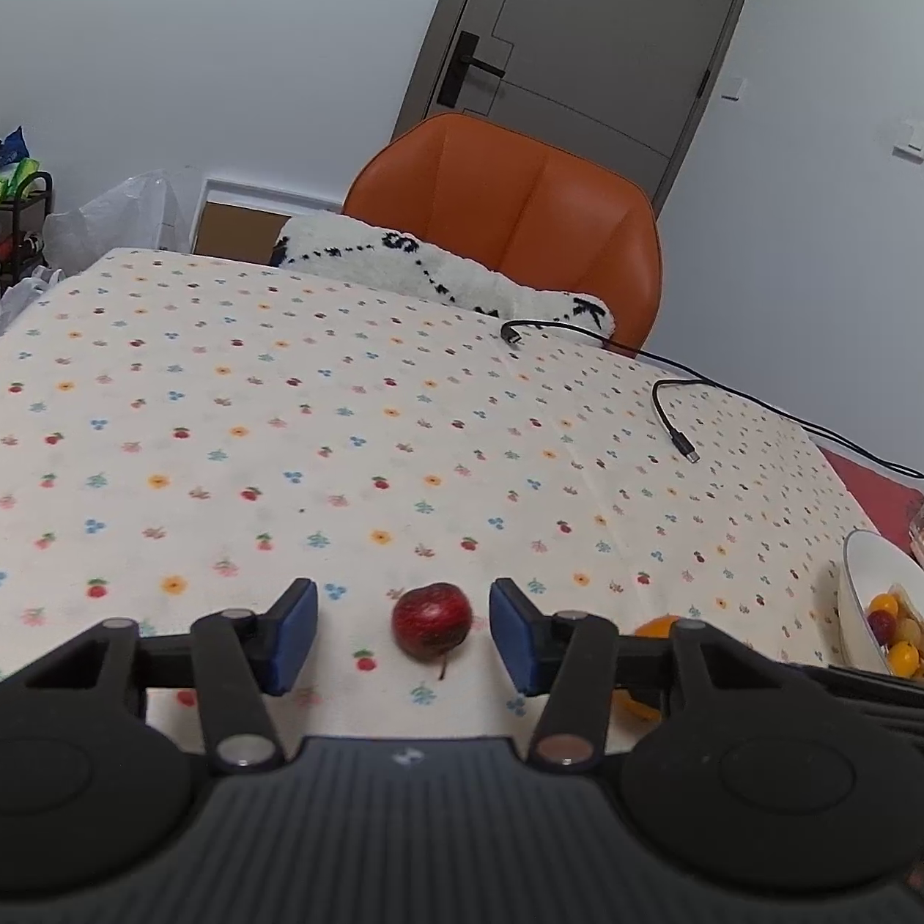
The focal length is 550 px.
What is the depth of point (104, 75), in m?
1.077
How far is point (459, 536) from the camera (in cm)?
22.1
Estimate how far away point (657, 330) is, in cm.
148.9
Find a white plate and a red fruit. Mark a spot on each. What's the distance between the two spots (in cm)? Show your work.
White plate: at (870, 558), depth ≈ 27.3 cm
Red fruit: at (431, 618), depth ≈ 16.2 cm
Gap in the image plane ≈ 31.5 cm
Depth gap = 27.3 − 16.2 = 11.1 cm
Straight-line distance = √(gap in the image plane² + depth gap²) = √(31.5² + 11.1²) = 33.4 cm
